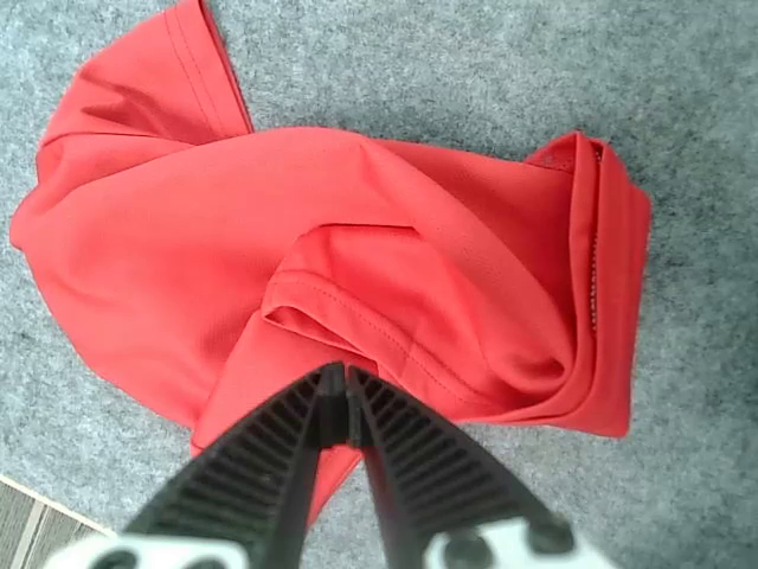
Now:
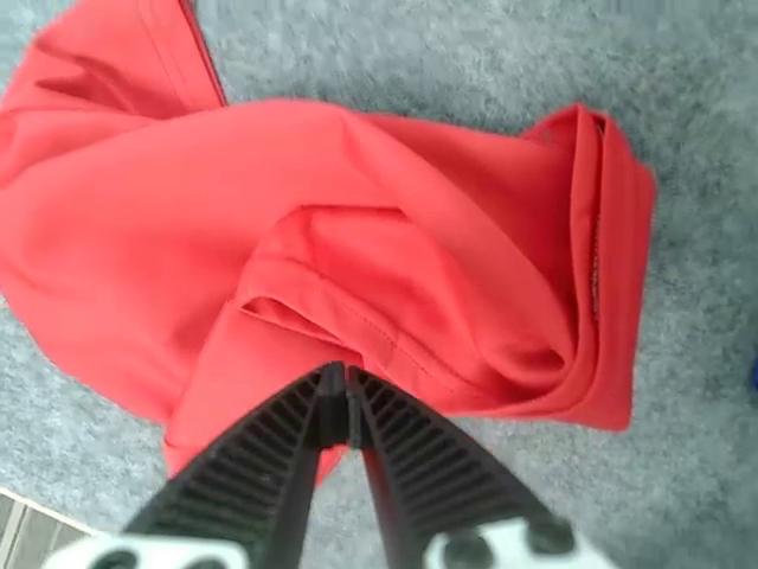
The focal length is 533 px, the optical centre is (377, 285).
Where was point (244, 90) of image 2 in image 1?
[269, 118]
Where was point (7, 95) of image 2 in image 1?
[54, 121]
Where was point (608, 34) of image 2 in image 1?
[607, 67]
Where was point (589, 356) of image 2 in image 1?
[587, 363]
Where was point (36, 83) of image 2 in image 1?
[81, 110]
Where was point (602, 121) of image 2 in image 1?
[599, 147]
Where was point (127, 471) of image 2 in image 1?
[151, 476]
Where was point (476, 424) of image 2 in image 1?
[485, 436]
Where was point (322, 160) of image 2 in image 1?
[341, 183]
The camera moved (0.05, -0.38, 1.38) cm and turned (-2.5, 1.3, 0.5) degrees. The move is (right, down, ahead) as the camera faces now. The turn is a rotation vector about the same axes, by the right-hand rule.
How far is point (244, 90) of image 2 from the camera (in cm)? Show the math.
Match in image 1: (269, 118)
Lens distortion: small
With the camera's turn undone = (269, 118) rotated by (2.5, -1.3, -0.5) degrees = (253, 92)
Shift in x = 253 - 244 = 9 px, too small to triangulate
Depth ≈ 21.8 cm
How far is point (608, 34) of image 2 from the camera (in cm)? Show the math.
Match in image 1: (607, 67)
Lens distortion: small
With the camera's turn undone = (607, 67) rotated by (2.5, -1.3, -0.5) degrees = (595, 40)
Shift in x = 595 - 608 = -13 px
Pixels from centre = 595 - 377 = 218 px
Depth = (focal length · move right - pixels from centre · move ahead) / shift = (533 · 0.05 - 218 · 1.38) / (-13) = (26.65 - 300.84) / (-13) = -274.19 / (-13) = 21.1 cm
